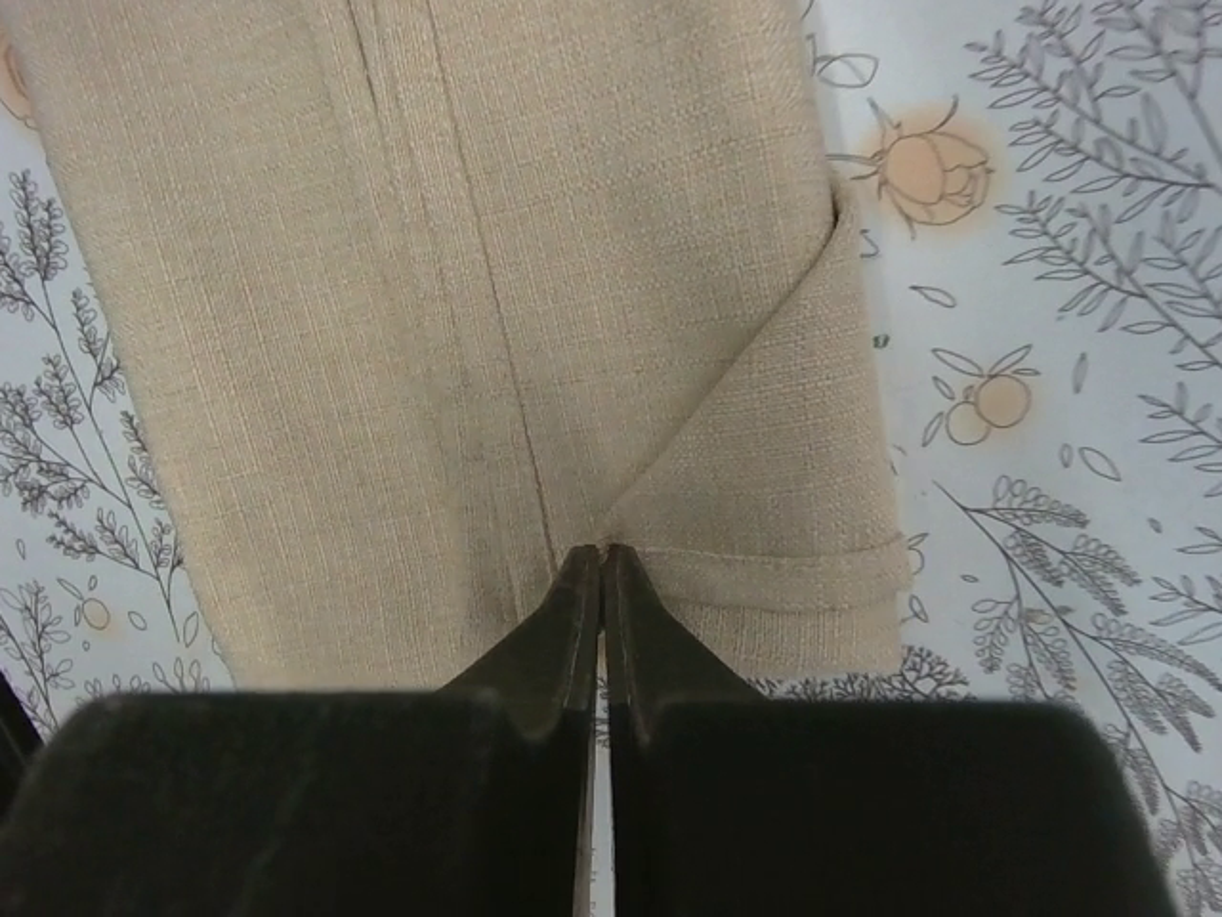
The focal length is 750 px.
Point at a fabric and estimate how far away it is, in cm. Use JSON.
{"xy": [468, 304], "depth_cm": 14.8}
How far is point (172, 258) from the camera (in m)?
0.155
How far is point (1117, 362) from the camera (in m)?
0.138
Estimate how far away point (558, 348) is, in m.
0.148
